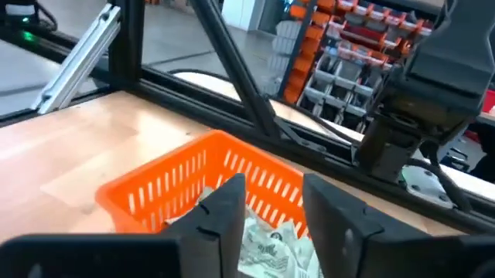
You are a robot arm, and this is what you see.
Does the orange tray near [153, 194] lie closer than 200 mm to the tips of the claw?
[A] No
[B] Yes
B
